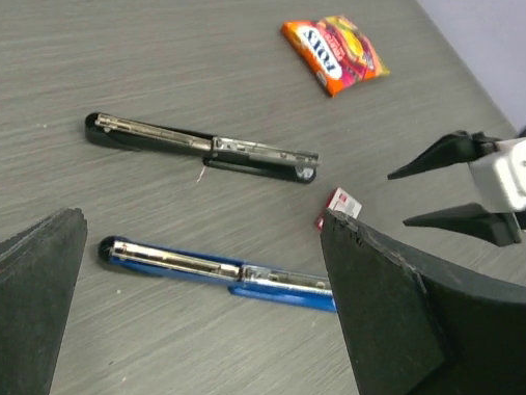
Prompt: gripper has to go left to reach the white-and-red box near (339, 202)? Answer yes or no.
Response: No.

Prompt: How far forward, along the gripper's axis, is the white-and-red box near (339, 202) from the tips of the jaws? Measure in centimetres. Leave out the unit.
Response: 20.9

